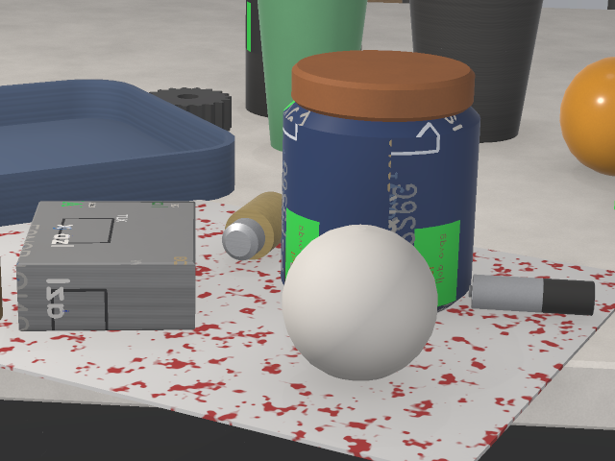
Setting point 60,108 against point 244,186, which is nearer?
point 244,186

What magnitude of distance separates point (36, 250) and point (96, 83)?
0.342m

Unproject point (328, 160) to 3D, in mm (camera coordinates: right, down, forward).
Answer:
(8, -27, 571)

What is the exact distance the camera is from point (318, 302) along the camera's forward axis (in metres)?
0.505

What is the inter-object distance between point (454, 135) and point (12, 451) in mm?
1630

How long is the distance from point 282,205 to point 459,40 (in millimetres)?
290

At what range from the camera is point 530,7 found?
860mm

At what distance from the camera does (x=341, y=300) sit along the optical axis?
1.645 ft

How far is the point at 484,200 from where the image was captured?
2.510 feet

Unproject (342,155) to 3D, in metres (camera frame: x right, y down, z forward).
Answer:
(0.014, -0.029, 0.567)

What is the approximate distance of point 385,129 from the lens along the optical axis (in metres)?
0.563

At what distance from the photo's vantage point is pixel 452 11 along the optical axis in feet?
2.797

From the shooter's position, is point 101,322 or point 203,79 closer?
point 101,322

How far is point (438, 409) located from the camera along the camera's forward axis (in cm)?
51.0

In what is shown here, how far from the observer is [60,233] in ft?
1.964

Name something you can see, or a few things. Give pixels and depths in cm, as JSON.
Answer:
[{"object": "ball", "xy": [359, 303], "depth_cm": 50.0}, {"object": "box", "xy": [109, 267], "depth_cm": 56.6}]

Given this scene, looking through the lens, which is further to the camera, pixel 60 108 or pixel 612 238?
pixel 60 108

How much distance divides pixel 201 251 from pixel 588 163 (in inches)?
9.77
